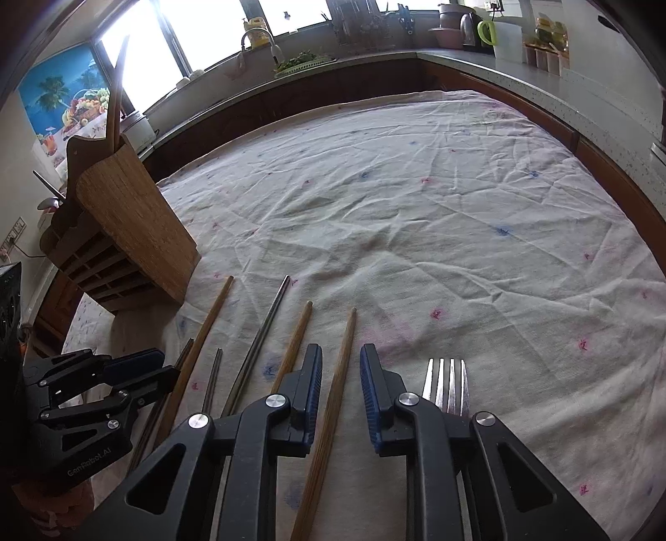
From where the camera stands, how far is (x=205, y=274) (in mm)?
200

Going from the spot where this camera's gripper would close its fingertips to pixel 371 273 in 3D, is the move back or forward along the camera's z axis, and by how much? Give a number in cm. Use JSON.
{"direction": "forward", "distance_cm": 2.7}

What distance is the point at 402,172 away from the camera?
212mm

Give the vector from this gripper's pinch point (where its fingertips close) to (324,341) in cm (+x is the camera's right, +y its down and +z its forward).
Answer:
(-0.8, -0.6, 0.8)

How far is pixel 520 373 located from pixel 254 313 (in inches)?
6.30

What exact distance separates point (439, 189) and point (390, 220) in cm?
5.5

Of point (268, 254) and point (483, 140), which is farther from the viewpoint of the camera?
point (483, 140)

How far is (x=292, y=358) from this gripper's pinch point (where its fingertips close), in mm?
27

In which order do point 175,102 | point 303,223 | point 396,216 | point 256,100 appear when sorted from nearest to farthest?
point 396,216
point 303,223
point 256,100
point 175,102

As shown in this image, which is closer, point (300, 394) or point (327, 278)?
point (300, 394)

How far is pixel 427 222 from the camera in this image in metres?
0.169

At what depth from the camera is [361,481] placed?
9.0 cm

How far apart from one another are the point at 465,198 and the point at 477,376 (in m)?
0.134

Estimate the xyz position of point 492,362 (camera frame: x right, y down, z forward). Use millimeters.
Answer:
(75, 37, 105)

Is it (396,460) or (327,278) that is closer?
(396,460)

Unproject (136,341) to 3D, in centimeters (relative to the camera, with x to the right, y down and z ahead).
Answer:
(-18.6, 5.2, 17.8)

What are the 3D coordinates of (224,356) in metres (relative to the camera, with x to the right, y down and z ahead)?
(-0.072, 0.045, 0.147)

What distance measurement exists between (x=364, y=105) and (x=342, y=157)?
19.1 centimetres

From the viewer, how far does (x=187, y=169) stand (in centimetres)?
42.6

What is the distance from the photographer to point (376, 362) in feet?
0.327

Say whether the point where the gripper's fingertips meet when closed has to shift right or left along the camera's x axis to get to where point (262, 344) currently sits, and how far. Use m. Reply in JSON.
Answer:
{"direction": "left", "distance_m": 0.046}

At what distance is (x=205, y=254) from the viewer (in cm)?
21.8

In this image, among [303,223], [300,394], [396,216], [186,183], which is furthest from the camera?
[186,183]

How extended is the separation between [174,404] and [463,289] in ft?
0.647

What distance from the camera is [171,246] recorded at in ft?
0.600

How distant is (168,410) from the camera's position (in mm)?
131

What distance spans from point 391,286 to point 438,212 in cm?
7.2
